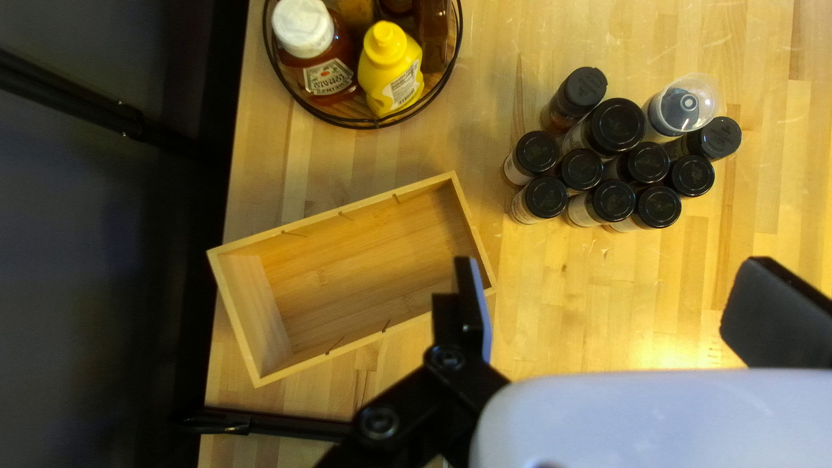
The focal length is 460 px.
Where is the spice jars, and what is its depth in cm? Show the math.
Location: (616, 126)
Edge pixels: (587, 115), (619, 152)
Apparent span = √((619 − 587)² + (152 − 115)²) = 49 px
Real span ≈ 4.9 cm
Distance from the camera = focal length × real span / apparent span = 460 × 4.9 / 49 = 46.0 cm
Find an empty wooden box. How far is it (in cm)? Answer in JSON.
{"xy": [332, 214], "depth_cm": 48.6}
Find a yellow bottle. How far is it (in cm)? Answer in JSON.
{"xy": [390, 69], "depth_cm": 43.6}
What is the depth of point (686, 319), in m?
0.565
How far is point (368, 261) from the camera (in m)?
0.572
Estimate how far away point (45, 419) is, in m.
0.514
